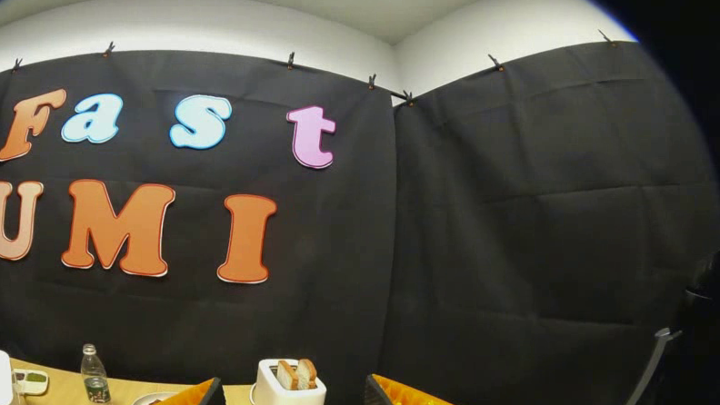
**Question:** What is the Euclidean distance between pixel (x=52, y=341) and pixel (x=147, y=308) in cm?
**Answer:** ~40 centimeters.

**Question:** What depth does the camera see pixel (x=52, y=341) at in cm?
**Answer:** ~39 centimeters.

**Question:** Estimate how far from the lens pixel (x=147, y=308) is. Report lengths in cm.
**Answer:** ~62 centimeters.

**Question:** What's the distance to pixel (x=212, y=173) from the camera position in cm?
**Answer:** ~81 centimeters.

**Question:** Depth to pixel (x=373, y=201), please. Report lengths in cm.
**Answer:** ~109 centimeters.

